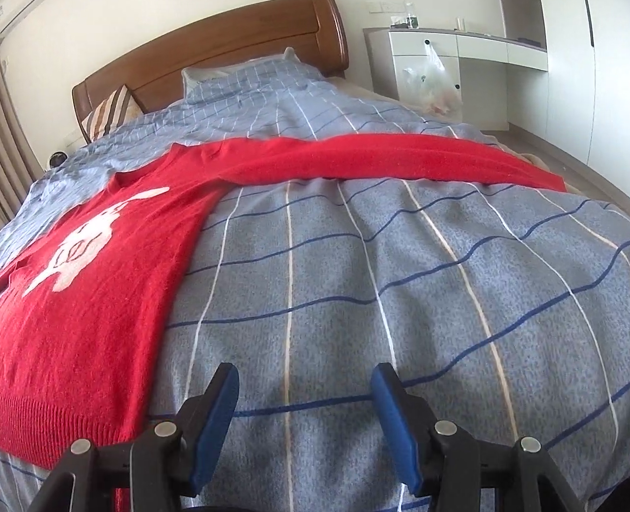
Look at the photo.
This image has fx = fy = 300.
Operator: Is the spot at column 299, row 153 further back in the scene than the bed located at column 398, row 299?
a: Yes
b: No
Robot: a
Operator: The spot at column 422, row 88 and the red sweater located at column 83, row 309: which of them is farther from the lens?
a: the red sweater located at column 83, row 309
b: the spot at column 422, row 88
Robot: b
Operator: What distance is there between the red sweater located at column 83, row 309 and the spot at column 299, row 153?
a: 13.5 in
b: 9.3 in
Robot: b
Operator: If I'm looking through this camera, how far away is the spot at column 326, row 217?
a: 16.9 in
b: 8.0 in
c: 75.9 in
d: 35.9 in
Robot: b
